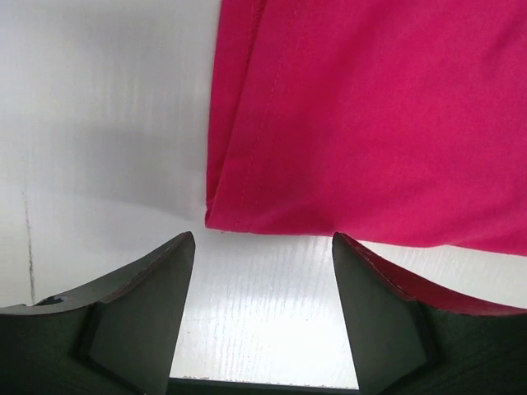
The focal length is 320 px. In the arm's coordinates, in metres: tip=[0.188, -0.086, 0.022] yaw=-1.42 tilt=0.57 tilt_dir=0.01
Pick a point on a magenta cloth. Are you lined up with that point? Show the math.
Magenta cloth: at (368, 118)
Where the gripper would land: (260, 231)
Gap right in the picture ≈ 0.050 m
Gap up in the picture ≈ 0.053 m
Picture right, in the arm's axes = (cos(yaw), sin(yaw)) = (cos(-1.42), sin(-1.42)) = (0.150, -0.989)
Picture up, in the arm's axes = (-sin(yaw), cos(yaw)) = (0.989, 0.150)
Move = gap right · picture right + gap up · picture up = 0.050 · (0.150, -0.989) + 0.053 · (0.989, 0.150) = (0.060, -0.042) m
Target = tip + move = (0.188, -0.086) + (0.060, -0.042) = (0.248, -0.128) m
Distance to move = √(0.060² + (-0.042)²) = 0.073 m
Lined up (within 0.02 m)? 0.073 ≥ 0.02, so no
